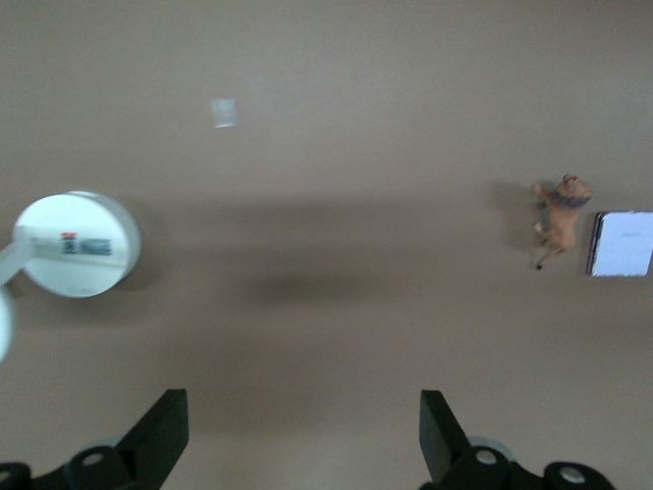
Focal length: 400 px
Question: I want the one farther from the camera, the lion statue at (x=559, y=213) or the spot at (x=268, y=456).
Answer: spot at (x=268, y=456)

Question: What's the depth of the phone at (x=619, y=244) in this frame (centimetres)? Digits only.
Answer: 51.0

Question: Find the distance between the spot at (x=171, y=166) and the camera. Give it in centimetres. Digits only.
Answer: 45.2

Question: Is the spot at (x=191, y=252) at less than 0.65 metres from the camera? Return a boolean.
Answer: true

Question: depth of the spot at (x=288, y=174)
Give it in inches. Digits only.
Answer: 18.3

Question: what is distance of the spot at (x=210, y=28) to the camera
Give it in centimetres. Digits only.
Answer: 41.7

